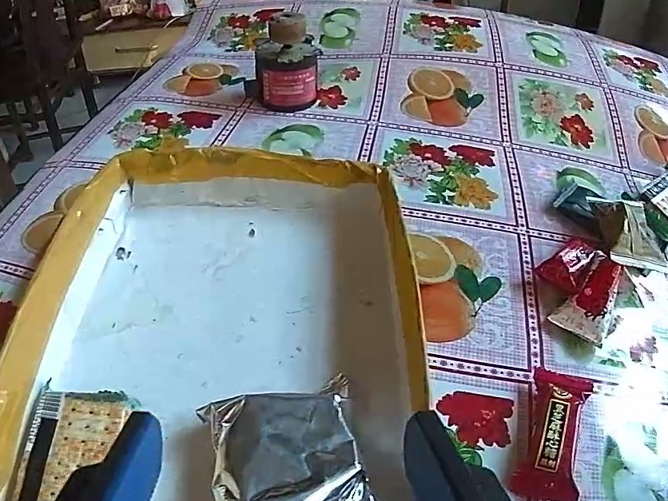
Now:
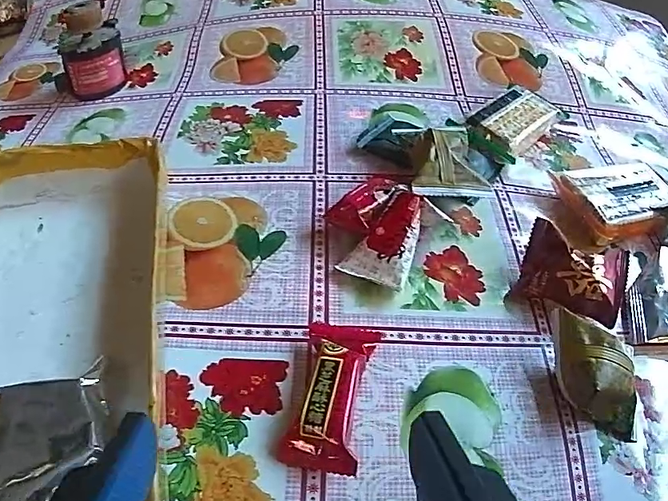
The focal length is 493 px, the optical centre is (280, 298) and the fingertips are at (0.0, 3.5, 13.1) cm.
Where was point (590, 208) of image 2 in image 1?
out of view
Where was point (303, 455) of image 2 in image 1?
[533, 485]
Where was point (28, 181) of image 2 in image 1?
[238, 183]
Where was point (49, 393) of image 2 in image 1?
[303, 407]
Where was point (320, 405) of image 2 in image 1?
[554, 442]
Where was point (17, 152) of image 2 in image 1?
[229, 151]
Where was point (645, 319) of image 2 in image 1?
out of view
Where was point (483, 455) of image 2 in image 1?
[658, 497]
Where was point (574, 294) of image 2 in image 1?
out of view
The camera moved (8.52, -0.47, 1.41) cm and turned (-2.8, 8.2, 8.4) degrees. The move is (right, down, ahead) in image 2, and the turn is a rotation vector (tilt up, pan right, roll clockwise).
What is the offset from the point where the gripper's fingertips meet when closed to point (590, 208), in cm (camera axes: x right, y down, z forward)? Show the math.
In image 1: out of view, so can't triangulate
Depth: about 26.4 cm
Right of the camera: about 19.7 cm
Down from the camera: about -5.7 cm
From the fingertips = (right, down, depth) - fingertips = (19.7, -5.7, 26.4) - (0.0, 3.5, 13.1) = (19.7, -9.2, 13.3) cm
Between the fingers? no
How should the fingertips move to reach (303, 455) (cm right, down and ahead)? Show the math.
In image 1: (533, 485)
Lens distortion: too large to triangulate
Depth: about 19.0 cm
Right of the camera = (x - centre x) * depth / focal length = (303 - 280) * 19.0 / 493 = 0.9 cm
Down from the camera = (y - centre y) * depth / focal length = (455 - 298) * 19.0 / 493 = 6.1 cm
From the fingertips = (right, down, depth) - fingertips = (0.9, 6.1, 19.0) - (0.0, 3.5, 13.1) = (0.9, 2.6, 5.9) cm
Between the fingers? no
